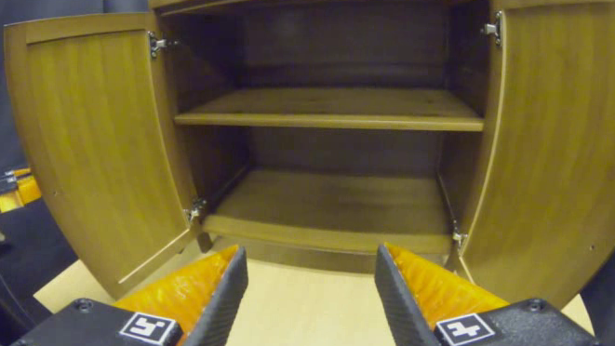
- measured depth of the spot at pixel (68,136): 31cm
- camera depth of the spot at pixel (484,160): 39cm
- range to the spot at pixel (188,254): 68cm
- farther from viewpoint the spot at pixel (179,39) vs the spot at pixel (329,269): the spot at pixel (329,269)
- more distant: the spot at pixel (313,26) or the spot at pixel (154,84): the spot at pixel (313,26)
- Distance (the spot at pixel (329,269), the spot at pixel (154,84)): 55cm
